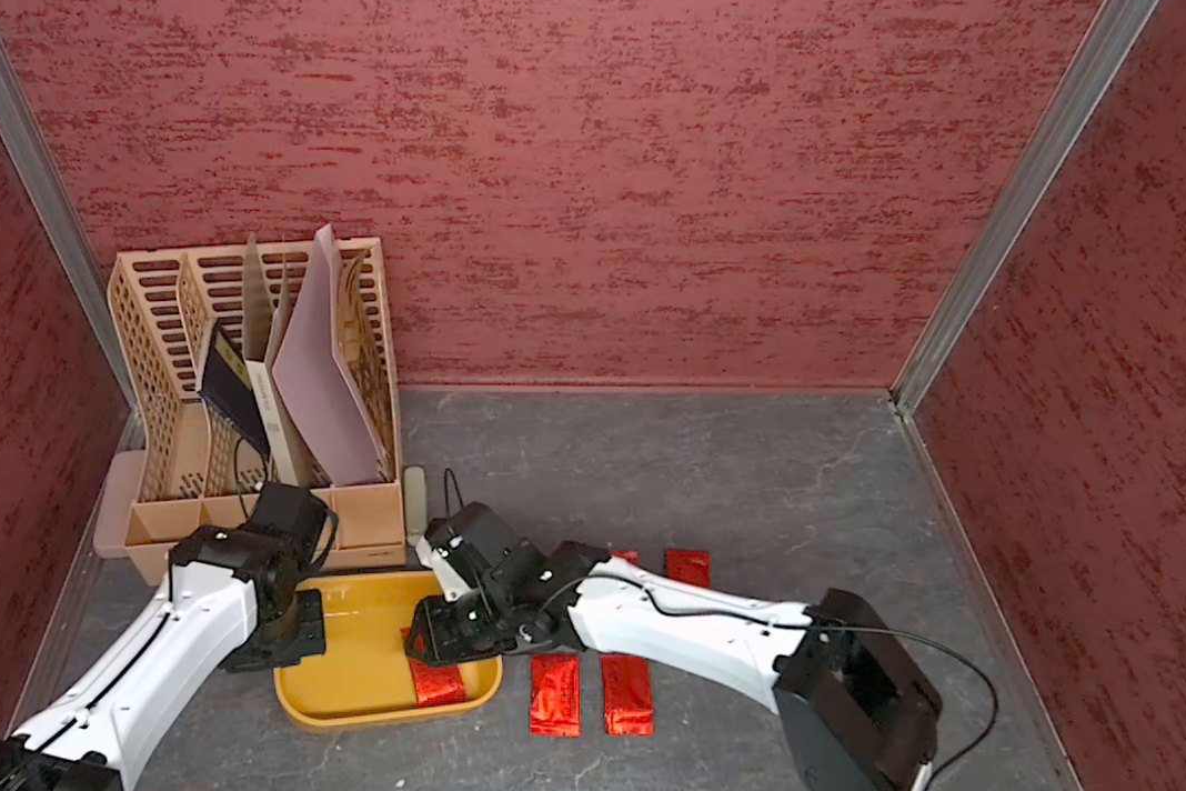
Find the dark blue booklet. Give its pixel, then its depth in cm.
(223, 387), 99.9 cm
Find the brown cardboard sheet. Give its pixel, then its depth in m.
(254, 276), 1.019 m
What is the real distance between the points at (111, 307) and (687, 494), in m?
0.78
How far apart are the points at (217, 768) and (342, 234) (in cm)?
64.7
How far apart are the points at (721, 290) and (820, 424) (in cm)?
26.1
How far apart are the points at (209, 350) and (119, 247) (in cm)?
20.1
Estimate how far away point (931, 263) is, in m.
1.10
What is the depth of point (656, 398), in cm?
122.8
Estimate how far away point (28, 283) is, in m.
0.98
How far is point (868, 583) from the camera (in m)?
1.03
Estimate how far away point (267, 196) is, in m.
1.02
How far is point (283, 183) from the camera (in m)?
1.00
